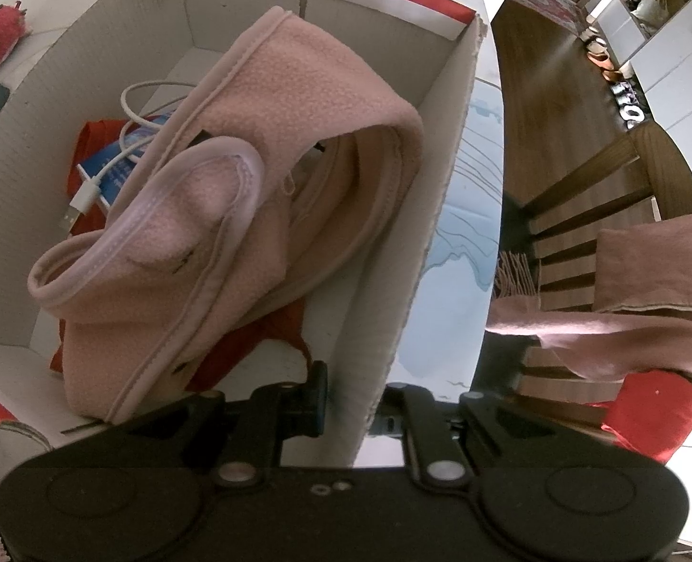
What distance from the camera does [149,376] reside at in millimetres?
125

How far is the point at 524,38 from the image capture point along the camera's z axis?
1436mm

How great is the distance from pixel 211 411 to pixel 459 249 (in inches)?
7.90

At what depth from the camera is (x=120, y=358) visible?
12.5cm

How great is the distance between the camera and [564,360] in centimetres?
45.0

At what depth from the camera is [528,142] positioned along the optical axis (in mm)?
1224

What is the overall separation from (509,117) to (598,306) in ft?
3.709

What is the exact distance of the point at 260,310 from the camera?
0.180 meters

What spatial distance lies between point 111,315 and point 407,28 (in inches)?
8.49

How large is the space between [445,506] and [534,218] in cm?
70.9

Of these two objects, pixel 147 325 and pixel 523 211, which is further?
pixel 523 211

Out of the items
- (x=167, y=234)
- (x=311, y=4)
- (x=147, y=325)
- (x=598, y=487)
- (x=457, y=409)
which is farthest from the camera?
(x=311, y=4)

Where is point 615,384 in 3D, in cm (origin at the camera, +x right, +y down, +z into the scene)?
(38.7, 14.6, 38.3)

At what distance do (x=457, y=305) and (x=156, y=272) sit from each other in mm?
181

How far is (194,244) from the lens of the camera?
0.386 ft

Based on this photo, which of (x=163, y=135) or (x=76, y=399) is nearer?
(x=163, y=135)

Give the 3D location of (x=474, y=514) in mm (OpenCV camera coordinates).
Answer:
(20, 36, 43)

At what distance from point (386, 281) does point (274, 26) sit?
0.108m

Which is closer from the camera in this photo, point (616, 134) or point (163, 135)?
point (163, 135)

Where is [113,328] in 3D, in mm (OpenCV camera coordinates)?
(-98, 20, 125)

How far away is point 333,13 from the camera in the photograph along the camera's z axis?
176 mm

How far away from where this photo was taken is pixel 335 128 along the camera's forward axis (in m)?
0.115

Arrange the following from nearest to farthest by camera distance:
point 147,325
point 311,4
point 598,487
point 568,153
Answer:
point 598,487 → point 147,325 → point 311,4 → point 568,153
